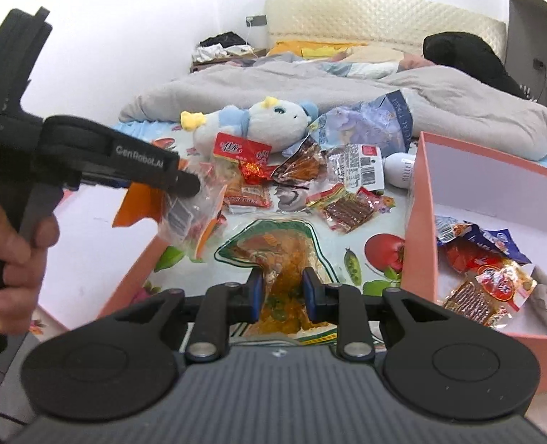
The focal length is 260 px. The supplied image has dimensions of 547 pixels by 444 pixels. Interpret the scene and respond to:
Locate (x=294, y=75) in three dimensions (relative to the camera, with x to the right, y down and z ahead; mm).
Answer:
(63, -461, 747)

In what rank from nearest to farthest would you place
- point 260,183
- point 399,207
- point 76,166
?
point 76,166 < point 399,207 < point 260,183

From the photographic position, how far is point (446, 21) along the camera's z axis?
110.7cm

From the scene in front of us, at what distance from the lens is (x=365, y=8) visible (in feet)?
4.186

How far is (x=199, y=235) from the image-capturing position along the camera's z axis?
21.2cm

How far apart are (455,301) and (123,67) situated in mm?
1601

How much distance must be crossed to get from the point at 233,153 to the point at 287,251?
355mm

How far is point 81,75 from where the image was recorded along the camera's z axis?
0.853 metres

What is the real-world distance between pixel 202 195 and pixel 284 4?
196.1 centimetres

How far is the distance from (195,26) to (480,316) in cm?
215.3

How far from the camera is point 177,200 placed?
202 mm

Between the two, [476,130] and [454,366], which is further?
[476,130]

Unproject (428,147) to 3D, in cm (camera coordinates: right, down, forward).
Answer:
(22.3, -10.6, 32.4)

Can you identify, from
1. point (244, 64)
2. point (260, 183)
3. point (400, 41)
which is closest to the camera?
point (260, 183)

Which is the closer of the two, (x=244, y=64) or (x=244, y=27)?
(x=244, y=64)

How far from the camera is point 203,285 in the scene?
11.47 inches

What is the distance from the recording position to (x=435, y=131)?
50.2 centimetres

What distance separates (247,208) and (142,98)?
63.7cm

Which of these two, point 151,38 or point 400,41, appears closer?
point 151,38

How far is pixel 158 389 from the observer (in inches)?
1.66

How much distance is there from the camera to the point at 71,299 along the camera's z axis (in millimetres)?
268

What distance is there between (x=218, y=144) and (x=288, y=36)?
1.658m

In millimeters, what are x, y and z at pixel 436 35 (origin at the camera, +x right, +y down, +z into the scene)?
(776, -881, 852)
